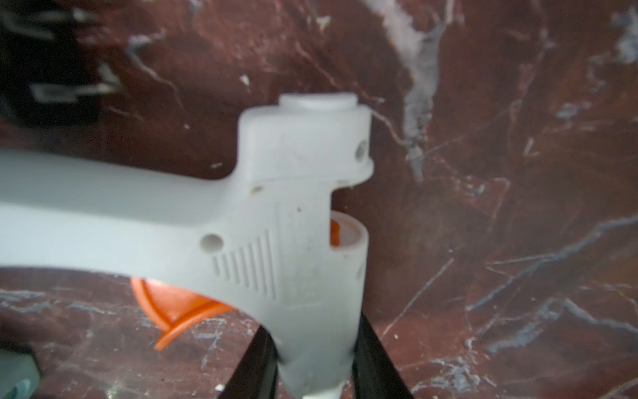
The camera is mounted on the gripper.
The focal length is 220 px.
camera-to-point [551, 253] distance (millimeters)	84
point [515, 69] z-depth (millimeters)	60
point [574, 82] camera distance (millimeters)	61
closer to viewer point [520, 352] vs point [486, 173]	point [486, 173]
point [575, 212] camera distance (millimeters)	77
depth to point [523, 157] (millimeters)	69
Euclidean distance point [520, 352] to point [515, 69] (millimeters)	121
